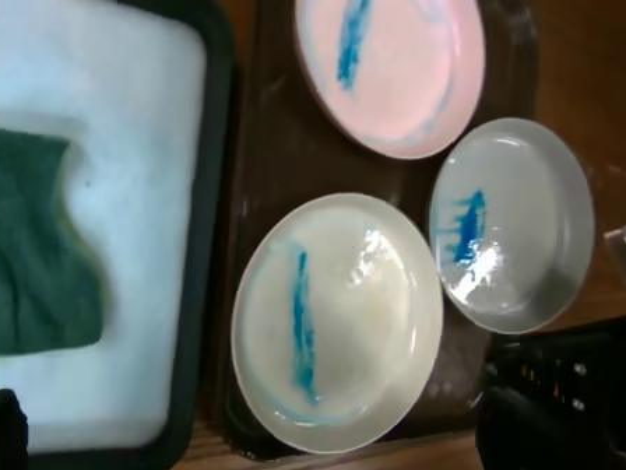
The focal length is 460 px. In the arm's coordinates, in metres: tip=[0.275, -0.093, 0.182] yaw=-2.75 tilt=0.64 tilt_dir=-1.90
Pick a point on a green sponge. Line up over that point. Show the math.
Green sponge: at (11, 241)
Spot straight below the gripper: (110, 312)
Error right in the picture ≈ -0.050 m
Error up in the picture ≈ 0.040 m
Picture right, in the arm's axes = (cos(yaw), sin(yaw)) = (cos(-2.75), sin(-2.75)) = (-0.924, -0.382)
Picture up, in the arm's axes = (-sin(yaw), cos(yaw)) = (0.382, -0.924)
Move = error right × picture right + error up × picture up = -0.050 × (-0.924, -0.382) + 0.040 × (0.382, -0.924) = (0.061, -0.018) m
New position = tip + move = (0.275, -0.093) + (0.061, -0.018) = (0.336, -0.111) m
Length of the move = √(0.061² + (-0.018)²) = 0.064 m
Lined up before the move (within 0.02 m)? 0.064 ≥ 0.02, so no
